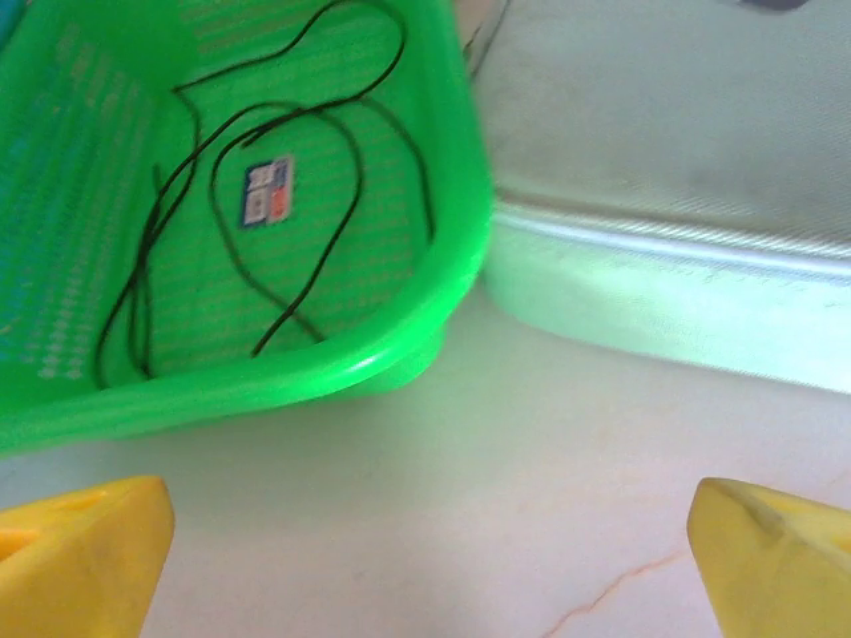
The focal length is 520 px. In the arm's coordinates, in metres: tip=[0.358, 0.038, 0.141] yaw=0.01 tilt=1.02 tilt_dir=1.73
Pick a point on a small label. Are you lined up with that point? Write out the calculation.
Small label: pixel (267, 198)
Spot straight below the gripper: (506, 572)
Offset right in the image ≈ -0.133 m
Offset up in the image ≈ 0.211 m
Image right, in the arm's axes = (cos(yaw), sin(yaw)) = (cos(0.01), sin(0.01)) = (1.000, 0.010)
Image up, in the arm's axes = (-sin(yaw), cos(yaw)) = (-0.010, 1.000)
Move = offset right * image right + offset up * image up = -0.133 * (1.000, 0.010) + 0.211 * (-0.010, 1.000) = (-0.135, 0.210) m
New position = tip + move = (0.358, 0.038) + (-0.135, 0.210) = (0.223, 0.248) m
Length of the move = sqrt((-0.135)^2 + 0.210^2) = 0.250 m
Lined up (within 0.02 m)? 0.250 >= 0.02, so no
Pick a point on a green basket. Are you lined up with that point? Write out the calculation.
Green basket: pixel (93, 113)
Spot straight below the gripper: (506, 572)
Offset right in the image ≈ -0.248 m
Offset up in the image ≈ 0.272 m
Image right, in the arm's axes = (cos(yaw), sin(yaw)) = (cos(0.01), sin(0.01)) = (1.000, 0.010)
Image up, in the arm's axes = (-sin(yaw), cos(yaw)) = (-0.010, 1.000)
Move = offset right * image right + offset up * image up = -0.248 * (1.000, 0.010) + 0.272 * (-0.010, 1.000) = (-0.251, 0.270) m
New position = tip + move = (0.358, 0.038) + (-0.251, 0.270) = (0.107, 0.308) m
Length of the move = sqrt((-0.251)^2 + 0.270^2) = 0.369 m
Lined up (within 0.02 m)? 0.369 >= 0.02, so no
